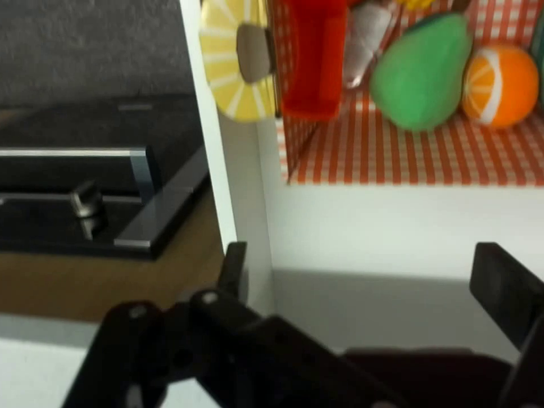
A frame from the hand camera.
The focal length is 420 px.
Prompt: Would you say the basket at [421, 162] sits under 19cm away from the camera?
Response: no

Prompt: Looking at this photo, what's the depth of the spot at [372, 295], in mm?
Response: 442mm

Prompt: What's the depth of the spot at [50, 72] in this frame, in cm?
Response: 121.6cm

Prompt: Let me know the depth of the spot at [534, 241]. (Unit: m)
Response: 0.379m

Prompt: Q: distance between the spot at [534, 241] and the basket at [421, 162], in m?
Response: 0.167m

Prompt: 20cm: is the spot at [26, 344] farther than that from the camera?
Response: yes

